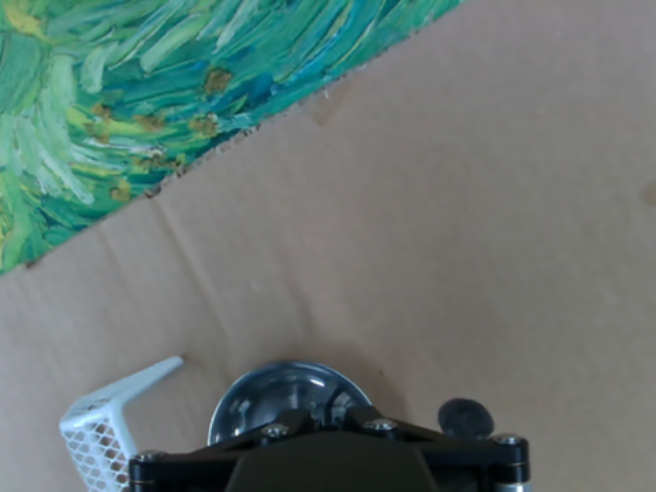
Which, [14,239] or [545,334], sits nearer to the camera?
[545,334]

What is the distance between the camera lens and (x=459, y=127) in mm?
258

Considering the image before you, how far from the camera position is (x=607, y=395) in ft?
0.834

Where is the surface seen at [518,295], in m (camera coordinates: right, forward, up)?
(0.080, 0.258, -0.021)

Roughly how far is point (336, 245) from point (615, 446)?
14.4 centimetres

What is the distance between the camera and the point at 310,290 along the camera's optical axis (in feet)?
0.903

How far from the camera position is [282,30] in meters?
0.274

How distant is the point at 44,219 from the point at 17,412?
0.317 ft

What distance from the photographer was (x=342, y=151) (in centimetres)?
26.8

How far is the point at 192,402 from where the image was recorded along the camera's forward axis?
0.952ft

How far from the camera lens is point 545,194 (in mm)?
253

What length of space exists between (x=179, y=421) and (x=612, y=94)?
0.777 feet

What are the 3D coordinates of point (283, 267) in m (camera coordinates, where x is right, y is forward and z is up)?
(-0.020, 0.277, -0.010)

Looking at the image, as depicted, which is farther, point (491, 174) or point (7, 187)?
point (7, 187)

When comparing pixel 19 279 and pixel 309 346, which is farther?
pixel 19 279

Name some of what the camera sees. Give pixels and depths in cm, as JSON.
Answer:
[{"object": "plate", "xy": [286, 394], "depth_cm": 26.6}]

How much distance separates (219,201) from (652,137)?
0.597 feet

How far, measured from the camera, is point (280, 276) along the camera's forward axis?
0.277m
